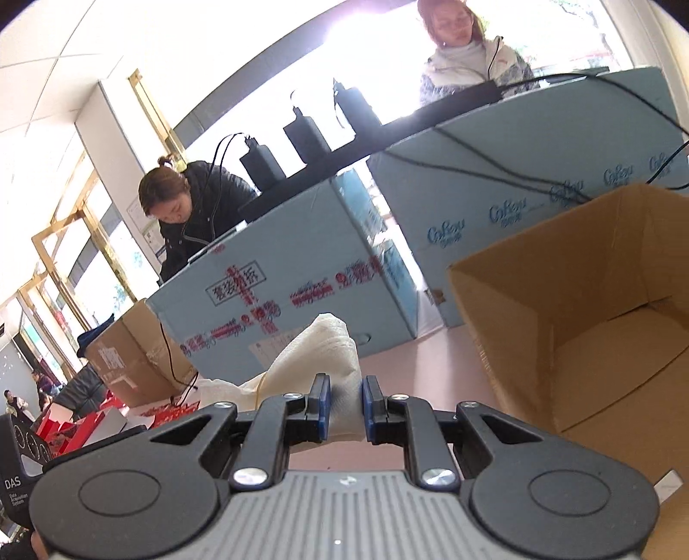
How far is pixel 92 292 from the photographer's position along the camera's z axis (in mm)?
3125

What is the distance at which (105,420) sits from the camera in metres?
0.758

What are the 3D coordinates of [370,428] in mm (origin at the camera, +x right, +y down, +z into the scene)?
(8, 38, 96)

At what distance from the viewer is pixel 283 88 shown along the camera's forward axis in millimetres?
2625

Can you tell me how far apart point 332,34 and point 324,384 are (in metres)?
3.498

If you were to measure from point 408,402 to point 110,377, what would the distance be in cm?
115.4

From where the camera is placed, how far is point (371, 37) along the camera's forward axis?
7.569ft

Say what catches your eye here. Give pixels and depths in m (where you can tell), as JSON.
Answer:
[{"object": "band", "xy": [259, 387]}, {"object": "open brown box", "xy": [602, 310], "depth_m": 0.298}]

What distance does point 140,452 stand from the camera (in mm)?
56

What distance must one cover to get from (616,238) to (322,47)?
3313 mm

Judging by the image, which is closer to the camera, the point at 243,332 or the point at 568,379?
the point at 568,379

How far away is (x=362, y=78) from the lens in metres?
2.511

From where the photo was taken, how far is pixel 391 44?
2.314 m

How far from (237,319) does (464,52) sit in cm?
111.0

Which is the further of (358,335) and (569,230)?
(358,335)

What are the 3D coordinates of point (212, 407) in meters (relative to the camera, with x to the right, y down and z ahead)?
(-0.039, 0.030, 0.086)

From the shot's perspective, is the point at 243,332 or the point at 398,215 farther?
the point at 243,332

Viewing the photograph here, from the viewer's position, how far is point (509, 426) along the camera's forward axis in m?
0.074
